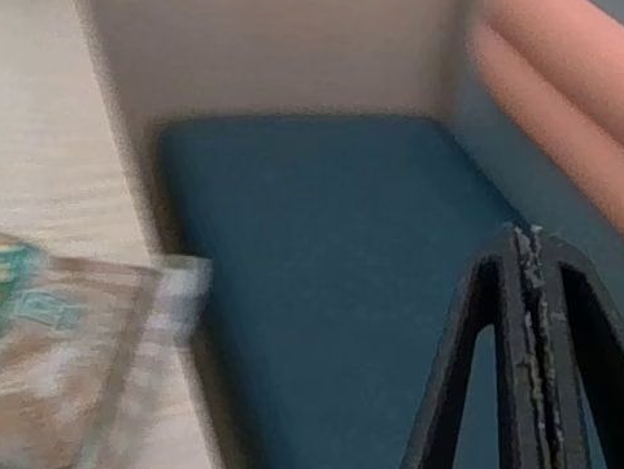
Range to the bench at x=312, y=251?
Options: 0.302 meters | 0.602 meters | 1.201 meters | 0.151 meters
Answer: 1.201 meters
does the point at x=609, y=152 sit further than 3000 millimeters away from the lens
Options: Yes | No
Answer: No
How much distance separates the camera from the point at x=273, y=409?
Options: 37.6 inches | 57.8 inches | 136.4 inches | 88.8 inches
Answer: 37.6 inches
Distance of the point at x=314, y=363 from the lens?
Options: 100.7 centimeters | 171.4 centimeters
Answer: 100.7 centimeters
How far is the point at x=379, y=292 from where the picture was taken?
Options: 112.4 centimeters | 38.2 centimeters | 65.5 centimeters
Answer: 112.4 centimeters
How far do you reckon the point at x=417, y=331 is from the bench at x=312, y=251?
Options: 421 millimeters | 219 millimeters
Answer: 219 millimeters
